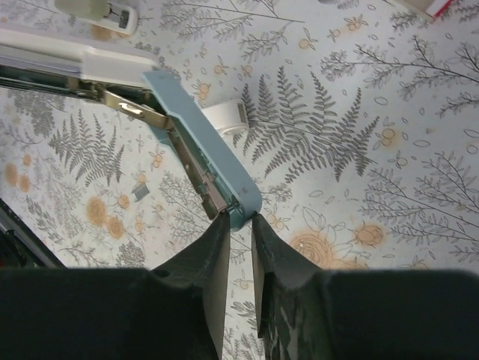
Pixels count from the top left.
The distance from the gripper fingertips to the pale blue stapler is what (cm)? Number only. 10.1
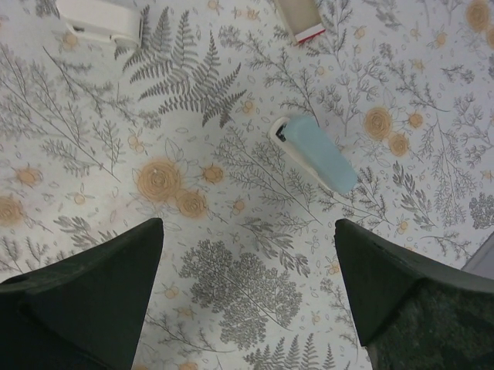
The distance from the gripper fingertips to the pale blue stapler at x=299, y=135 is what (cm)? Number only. 16.7
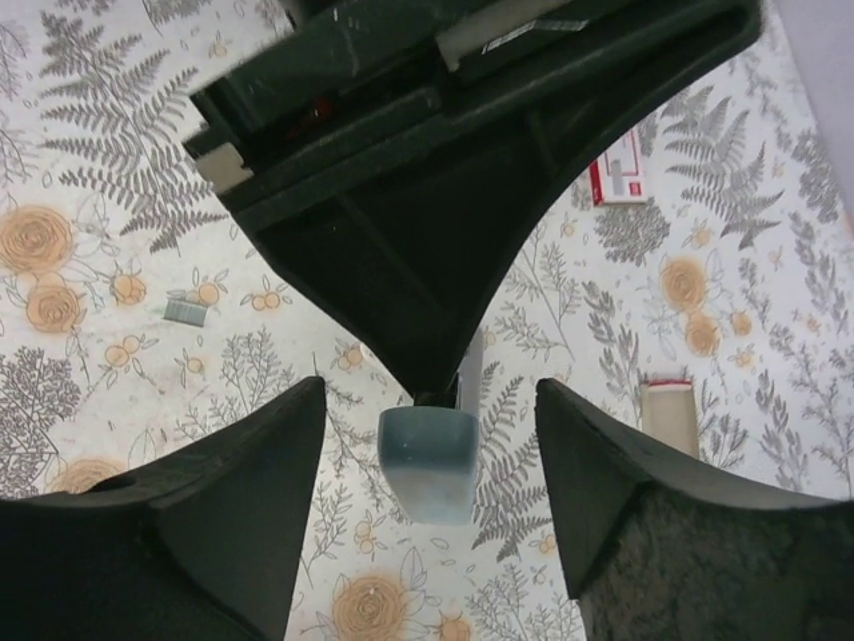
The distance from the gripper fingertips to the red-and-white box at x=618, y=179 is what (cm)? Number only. 28.9
